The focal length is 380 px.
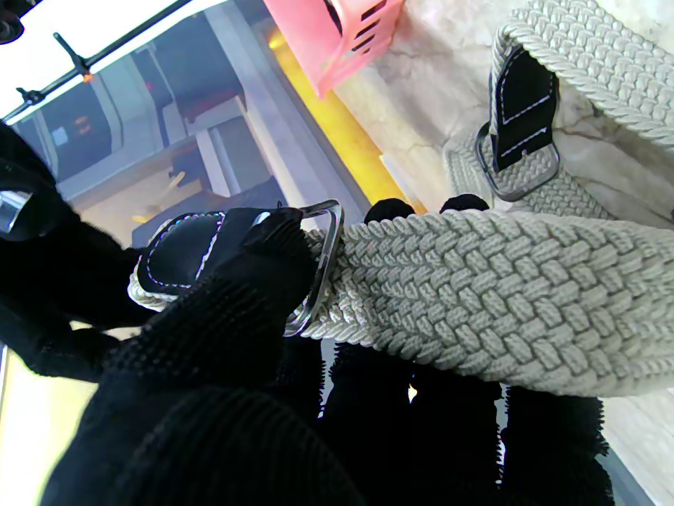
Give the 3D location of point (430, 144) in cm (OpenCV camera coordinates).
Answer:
(9.6, -11.1, 39.6)

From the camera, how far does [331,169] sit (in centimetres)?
62.9

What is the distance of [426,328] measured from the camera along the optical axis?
0.095 metres

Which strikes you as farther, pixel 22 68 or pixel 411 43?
pixel 22 68

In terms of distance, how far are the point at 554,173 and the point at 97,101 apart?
3.250ft

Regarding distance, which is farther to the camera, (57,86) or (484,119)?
(57,86)

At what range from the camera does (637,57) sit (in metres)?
0.123

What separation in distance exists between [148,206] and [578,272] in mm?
708

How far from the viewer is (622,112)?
11.6 centimetres

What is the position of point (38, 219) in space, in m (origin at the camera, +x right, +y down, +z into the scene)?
(-0.099, -0.011, 0.132)

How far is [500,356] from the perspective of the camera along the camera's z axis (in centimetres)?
8.6

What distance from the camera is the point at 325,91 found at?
13.84 inches

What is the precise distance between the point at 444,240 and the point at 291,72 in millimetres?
796

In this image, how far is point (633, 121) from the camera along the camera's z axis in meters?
0.112

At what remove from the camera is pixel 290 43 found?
1.204ft

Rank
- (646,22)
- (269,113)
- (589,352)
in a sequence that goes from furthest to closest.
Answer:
(269,113), (646,22), (589,352)

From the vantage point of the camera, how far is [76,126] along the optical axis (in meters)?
0.871

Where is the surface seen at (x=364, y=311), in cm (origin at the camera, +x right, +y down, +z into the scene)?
(0.8, 1.6, 10.7)

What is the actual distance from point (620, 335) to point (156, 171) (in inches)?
30.53

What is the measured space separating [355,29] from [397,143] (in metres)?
0.241

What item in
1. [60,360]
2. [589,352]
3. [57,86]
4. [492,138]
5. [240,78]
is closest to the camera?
[589,352]

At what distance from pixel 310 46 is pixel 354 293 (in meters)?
0.325
